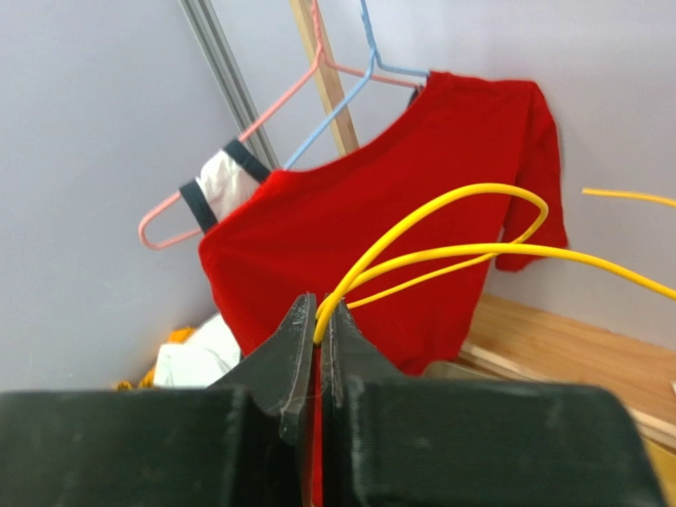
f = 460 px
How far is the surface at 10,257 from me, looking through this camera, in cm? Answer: 58.0 cm
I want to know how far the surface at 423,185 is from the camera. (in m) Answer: 0.477 m
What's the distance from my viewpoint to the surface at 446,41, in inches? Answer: 20.9 in
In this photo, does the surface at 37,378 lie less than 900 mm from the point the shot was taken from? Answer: Yes
